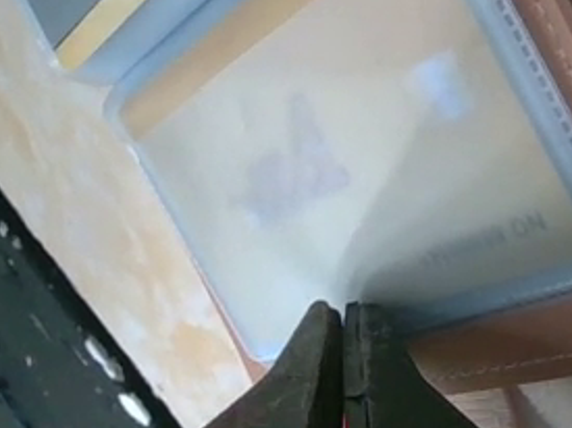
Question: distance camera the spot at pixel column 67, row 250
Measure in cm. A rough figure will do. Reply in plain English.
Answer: It's about 24 cm away.

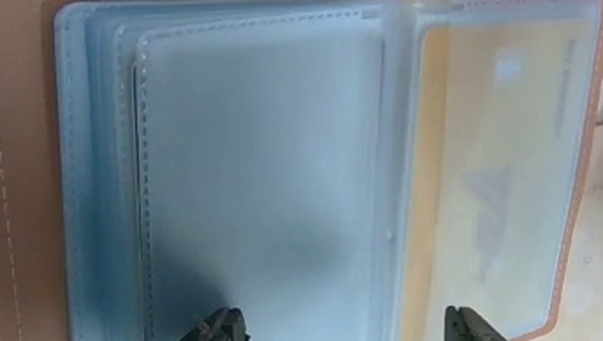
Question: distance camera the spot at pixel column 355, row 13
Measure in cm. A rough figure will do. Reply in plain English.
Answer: It's about 15 cm away.

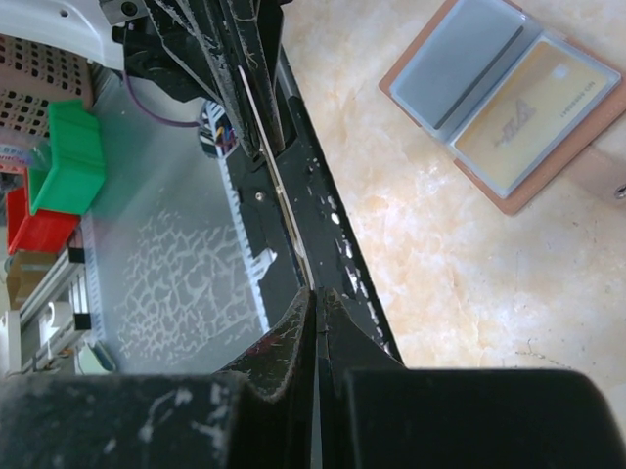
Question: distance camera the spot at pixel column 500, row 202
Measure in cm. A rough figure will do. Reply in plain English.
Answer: It's about 28 cm away.

